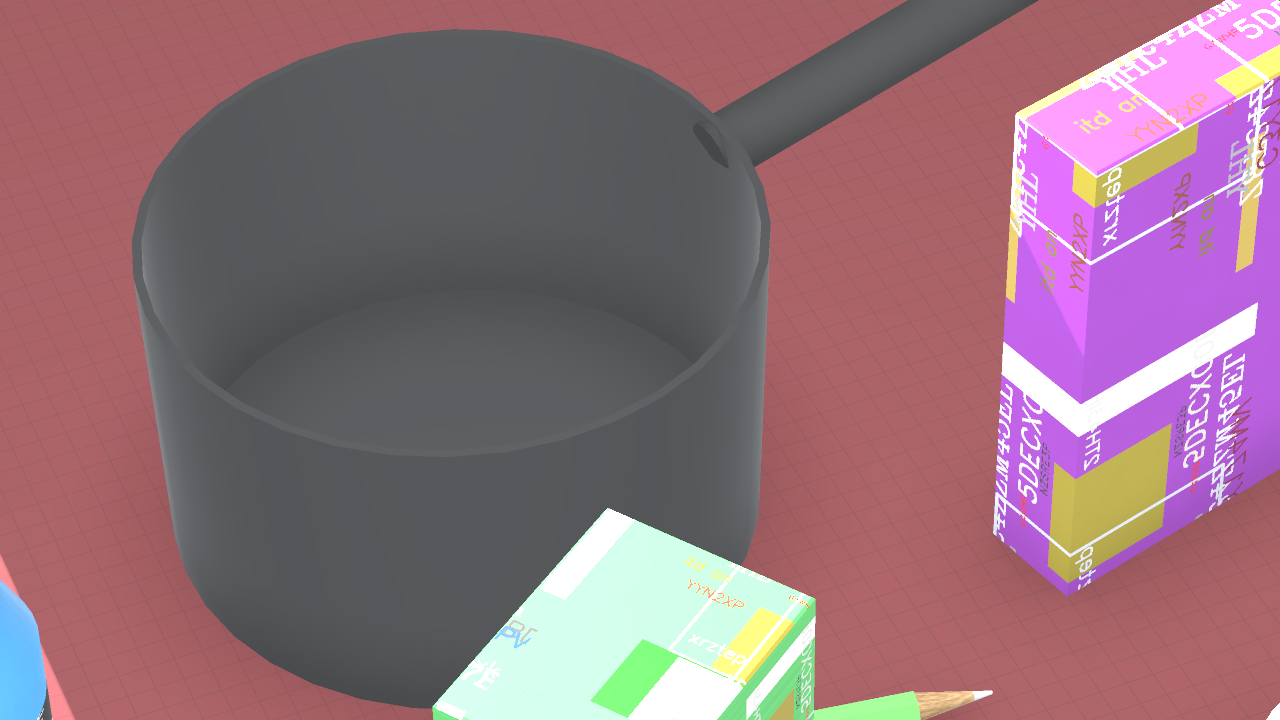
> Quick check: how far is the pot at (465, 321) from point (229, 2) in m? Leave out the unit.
0.20
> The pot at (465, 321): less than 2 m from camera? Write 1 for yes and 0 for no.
1
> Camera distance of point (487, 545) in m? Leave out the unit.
1.39
